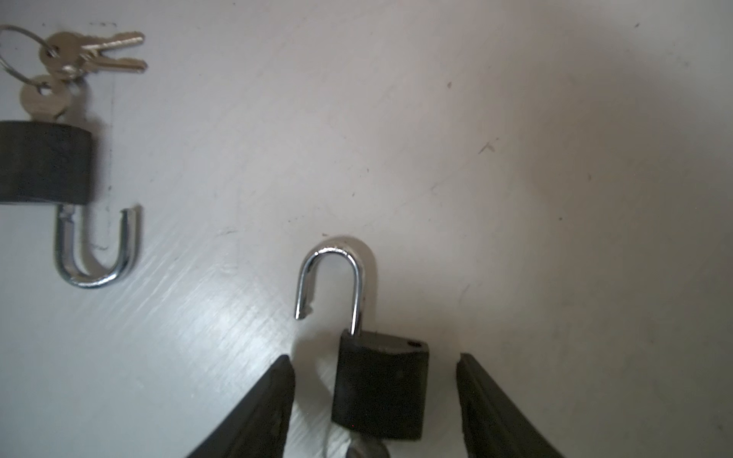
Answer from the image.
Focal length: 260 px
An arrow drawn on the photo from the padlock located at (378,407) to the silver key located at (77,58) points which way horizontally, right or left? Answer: Left.
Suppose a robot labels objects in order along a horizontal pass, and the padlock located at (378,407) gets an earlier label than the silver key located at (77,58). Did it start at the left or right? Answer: Right.
